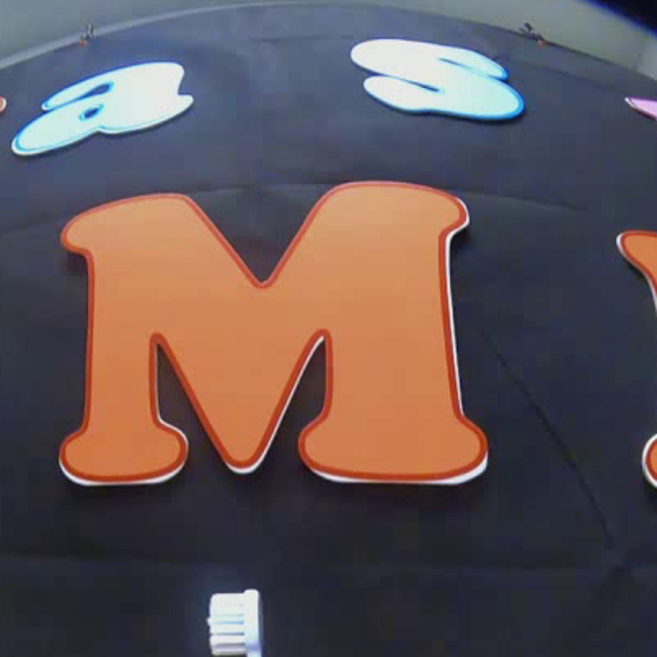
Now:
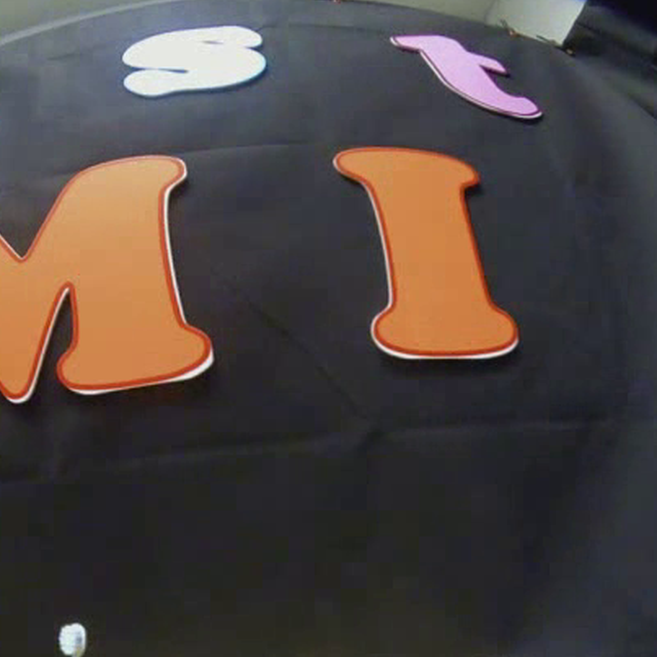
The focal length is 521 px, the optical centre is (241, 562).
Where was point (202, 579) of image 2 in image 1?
out of view
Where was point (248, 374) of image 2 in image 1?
[507, 482]
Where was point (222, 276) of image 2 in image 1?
[505, 362]
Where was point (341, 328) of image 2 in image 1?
[613, 448]
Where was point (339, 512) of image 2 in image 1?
[567, 645]
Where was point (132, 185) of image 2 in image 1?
[405, 220]
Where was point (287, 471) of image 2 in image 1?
[531, 598]
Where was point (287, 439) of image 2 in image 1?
[540, 563]
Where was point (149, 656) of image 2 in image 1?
out of view
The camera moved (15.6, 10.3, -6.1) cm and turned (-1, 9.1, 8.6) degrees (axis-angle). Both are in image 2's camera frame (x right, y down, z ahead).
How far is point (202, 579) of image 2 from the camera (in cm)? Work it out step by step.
Match in image 1: out of view, so can't triangulate
Depth ~ 57.5 cm
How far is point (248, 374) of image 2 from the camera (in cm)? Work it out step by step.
Match in image 1: (507, 482)
Lens distortion: too large to triangulate
Depth ~ 50.9 cm
